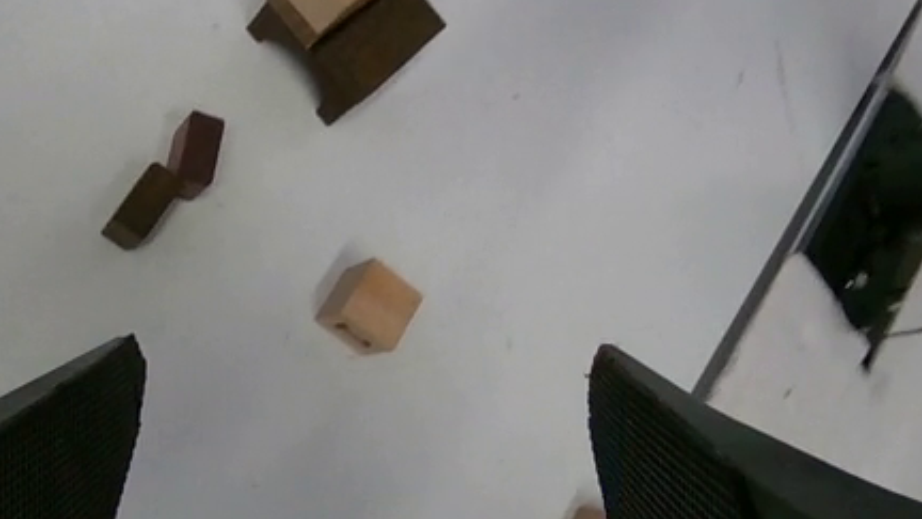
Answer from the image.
If the tan cube at (370, 306) is going to bump into the small dark brown wooden block at (195, 148) by moving sideways, it has to move which way in the picture, left or right? Return JSON.
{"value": "left"}
If the photo were rotated a quarter turn counterclockwise, would the small dark brown wooden block at (195, 148) end up nearer the bottom or top? Return JSON.
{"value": "bottom"}
